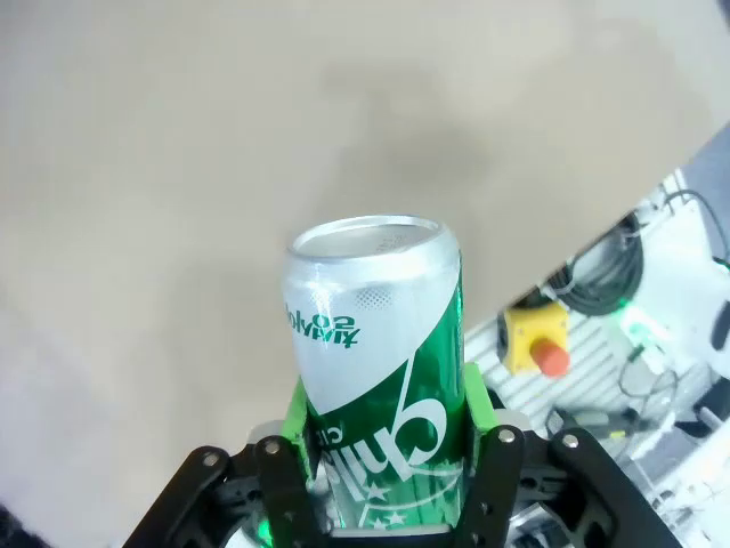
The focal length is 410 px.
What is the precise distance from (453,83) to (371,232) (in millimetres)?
218

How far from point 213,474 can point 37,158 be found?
1.091 ft

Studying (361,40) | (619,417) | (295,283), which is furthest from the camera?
(619,417)

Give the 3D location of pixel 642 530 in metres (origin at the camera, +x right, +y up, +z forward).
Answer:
(0.064, -0.057, 0.067)

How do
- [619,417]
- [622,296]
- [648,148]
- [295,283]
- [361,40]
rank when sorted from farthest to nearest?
[619,417], [622,296], [648,148], [361,40], [295,283]

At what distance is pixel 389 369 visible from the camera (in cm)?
10.6

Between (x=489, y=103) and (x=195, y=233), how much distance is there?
248 millimetres

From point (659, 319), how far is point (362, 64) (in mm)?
466

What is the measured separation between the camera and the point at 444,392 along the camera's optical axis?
0.116 m

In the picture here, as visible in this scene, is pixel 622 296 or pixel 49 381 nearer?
pixel 49 381

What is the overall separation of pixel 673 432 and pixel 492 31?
79.1cm

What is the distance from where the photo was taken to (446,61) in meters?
0.274

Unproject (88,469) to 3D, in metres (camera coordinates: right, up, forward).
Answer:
(-0.328, -0.221, 0.369)

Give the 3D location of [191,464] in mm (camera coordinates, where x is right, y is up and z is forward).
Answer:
(-49, -50, 99)

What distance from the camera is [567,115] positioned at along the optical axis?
0.295 meters

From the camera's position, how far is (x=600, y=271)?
1.573 ft

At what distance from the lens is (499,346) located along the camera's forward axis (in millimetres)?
516

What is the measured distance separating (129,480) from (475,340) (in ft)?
1.501

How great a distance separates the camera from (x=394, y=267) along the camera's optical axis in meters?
0.100

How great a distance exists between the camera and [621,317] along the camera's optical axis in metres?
0.501

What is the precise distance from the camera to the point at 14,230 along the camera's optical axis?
277 mm

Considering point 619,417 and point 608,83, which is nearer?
point 608,83

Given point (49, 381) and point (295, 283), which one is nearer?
point (295, 283)
